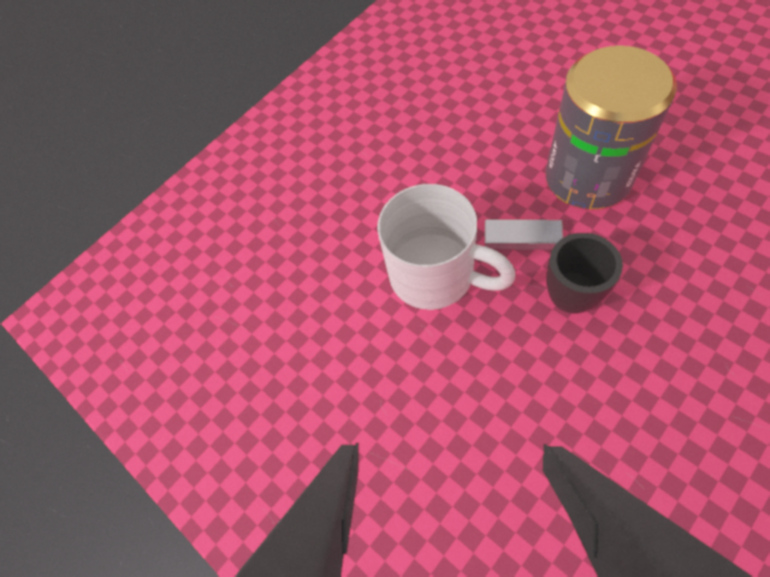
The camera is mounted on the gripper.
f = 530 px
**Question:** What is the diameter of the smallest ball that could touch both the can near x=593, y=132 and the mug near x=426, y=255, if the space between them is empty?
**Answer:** Roughly 0.09 m

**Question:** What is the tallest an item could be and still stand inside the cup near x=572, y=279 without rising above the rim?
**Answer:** Roughly 0.04 m

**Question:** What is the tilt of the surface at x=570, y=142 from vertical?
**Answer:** Roughly 0°

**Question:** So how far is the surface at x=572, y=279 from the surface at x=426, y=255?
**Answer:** Roughly 0.12 m

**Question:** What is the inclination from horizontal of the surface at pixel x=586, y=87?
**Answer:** Roughly 0°

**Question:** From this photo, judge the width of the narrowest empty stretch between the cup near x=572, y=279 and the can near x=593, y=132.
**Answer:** Roughly 0.05 m

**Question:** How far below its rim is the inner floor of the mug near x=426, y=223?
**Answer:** Roughly 0.07 m

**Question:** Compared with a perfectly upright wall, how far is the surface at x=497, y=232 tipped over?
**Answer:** Roughly 90°

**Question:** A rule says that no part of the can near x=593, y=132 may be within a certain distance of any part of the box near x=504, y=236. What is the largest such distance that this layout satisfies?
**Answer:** Roughly 0.02 m

